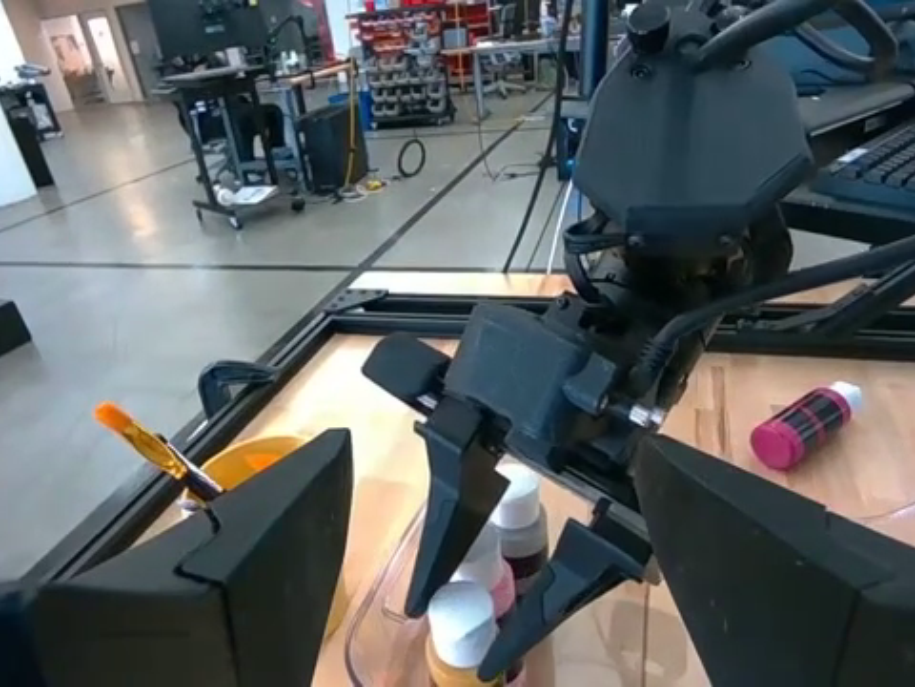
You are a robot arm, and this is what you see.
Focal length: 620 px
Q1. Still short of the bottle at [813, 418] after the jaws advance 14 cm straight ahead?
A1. yes

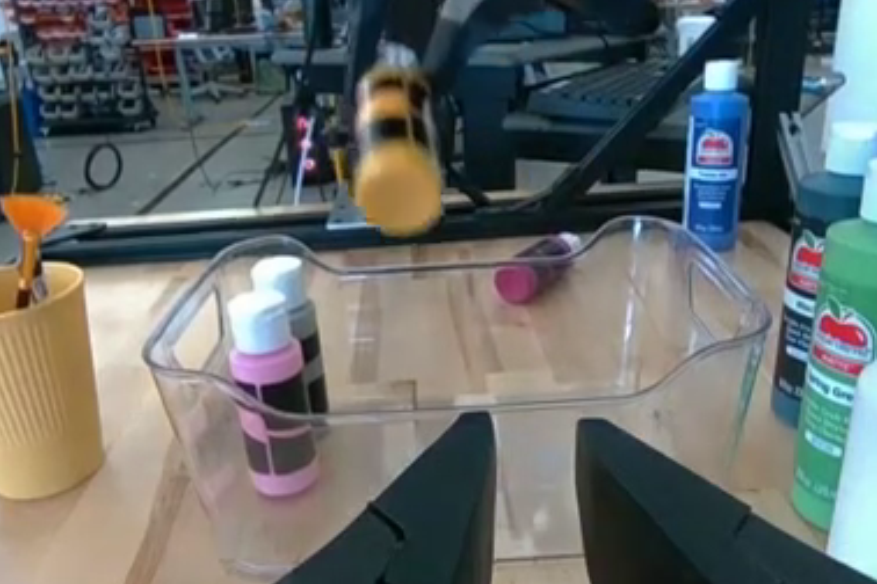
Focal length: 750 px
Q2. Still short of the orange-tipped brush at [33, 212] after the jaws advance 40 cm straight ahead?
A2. no

